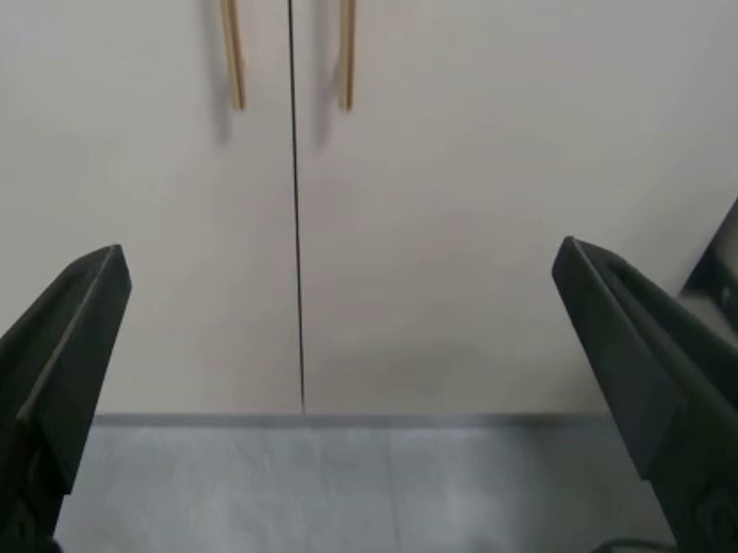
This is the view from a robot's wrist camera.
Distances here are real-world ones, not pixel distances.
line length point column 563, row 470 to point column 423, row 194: 49.1 centimeters
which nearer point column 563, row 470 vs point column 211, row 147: Point column 211, row 147
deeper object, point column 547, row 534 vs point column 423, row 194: Point column 547, row 534
